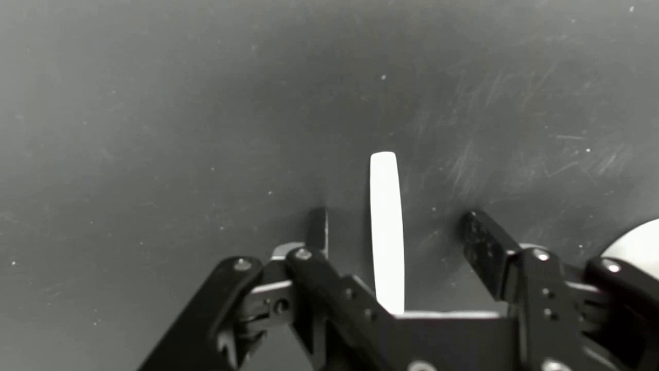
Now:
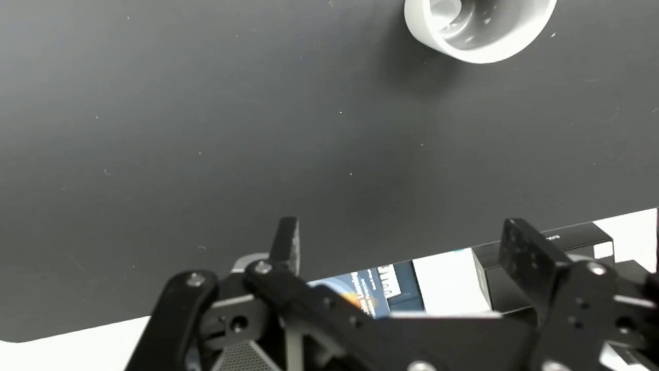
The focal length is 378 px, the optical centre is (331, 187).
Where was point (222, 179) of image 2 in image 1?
out of view
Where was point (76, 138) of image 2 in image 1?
out of view
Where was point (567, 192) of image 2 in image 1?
out of view
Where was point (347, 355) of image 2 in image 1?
on the gripper
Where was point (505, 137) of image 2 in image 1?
out of view
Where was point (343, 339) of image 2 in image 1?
on the gripper
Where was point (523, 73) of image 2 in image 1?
out of view
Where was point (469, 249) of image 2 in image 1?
out of view
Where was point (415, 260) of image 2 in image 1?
out of view
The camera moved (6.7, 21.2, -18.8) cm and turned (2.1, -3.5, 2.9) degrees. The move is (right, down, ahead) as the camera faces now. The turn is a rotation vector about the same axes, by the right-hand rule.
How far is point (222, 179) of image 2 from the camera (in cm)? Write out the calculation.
In image 1: out of view, so can't triangulate
Estimated depth ≈ 42.9 cm
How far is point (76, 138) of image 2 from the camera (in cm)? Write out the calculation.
In image 1: out of view, so can't triangulate
Estimated depth ≈ 41.3 cm
